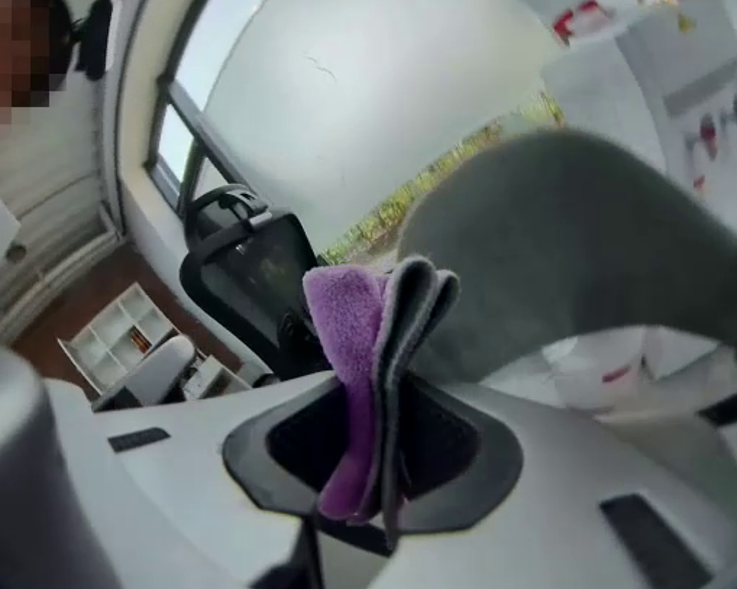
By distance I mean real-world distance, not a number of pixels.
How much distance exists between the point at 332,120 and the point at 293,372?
1029mm

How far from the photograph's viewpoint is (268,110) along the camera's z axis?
850 millimetres

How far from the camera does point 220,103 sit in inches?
34.43

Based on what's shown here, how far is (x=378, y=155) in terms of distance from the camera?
862 mm

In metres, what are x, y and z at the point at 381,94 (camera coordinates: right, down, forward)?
(0.051, -0.808, 0.676)

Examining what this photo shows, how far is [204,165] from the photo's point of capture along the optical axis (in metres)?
1.24

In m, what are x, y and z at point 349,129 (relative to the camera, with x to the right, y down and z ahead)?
(-0.088, -0.735, 0.817)

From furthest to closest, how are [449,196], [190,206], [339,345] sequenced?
[190,206]
[449,196]
[339,345]

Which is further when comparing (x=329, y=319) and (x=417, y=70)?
(x=417, y=70)

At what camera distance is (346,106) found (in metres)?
0.75

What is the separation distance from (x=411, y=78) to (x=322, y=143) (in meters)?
0.51

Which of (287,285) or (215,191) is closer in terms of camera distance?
(215,191)

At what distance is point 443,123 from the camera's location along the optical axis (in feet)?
2.25

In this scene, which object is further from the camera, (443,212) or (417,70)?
(417,70)

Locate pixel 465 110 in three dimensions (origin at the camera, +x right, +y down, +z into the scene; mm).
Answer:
(375, -695, 622)

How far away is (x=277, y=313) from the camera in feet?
2.03

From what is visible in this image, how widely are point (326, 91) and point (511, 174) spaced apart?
3.316 feet

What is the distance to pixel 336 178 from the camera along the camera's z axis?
3.296 ft

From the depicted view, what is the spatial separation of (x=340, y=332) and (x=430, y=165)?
96.7 centimetres

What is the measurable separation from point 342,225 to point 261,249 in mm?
656

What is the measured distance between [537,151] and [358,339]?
0.738ft

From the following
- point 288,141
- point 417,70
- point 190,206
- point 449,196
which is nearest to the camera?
point 449,196

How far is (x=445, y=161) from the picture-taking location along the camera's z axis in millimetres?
787
